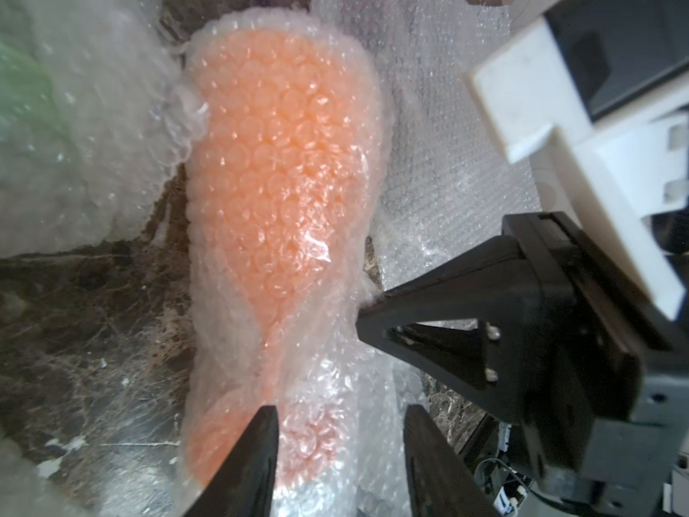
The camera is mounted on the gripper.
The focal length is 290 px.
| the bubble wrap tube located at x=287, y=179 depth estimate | 4in. |
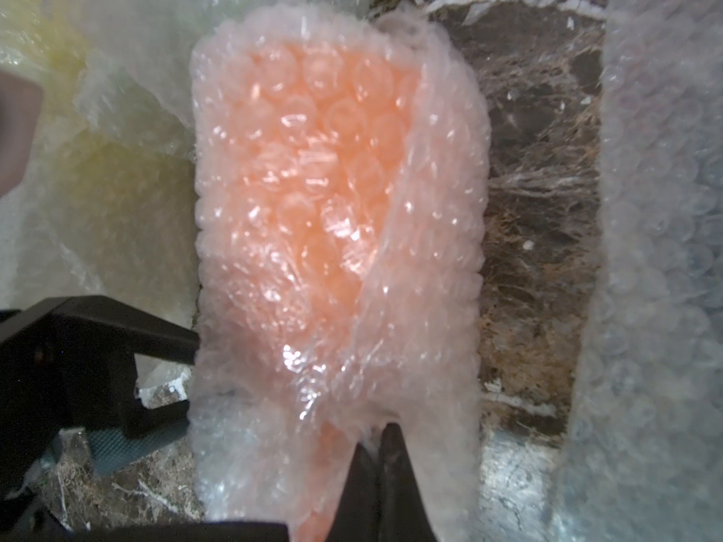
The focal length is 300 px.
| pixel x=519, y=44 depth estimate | 5in. |
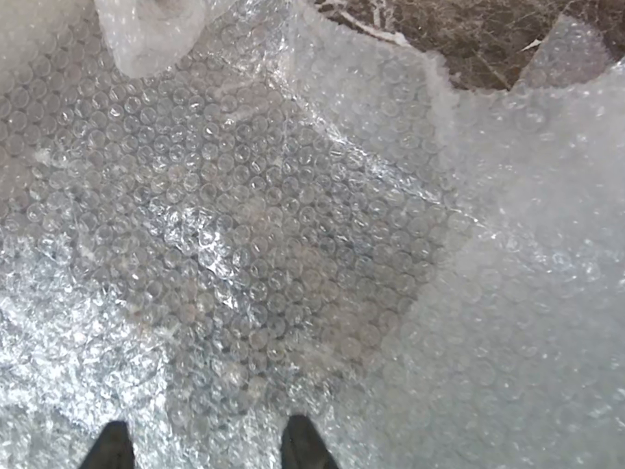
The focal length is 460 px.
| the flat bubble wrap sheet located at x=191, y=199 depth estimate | 9in. |
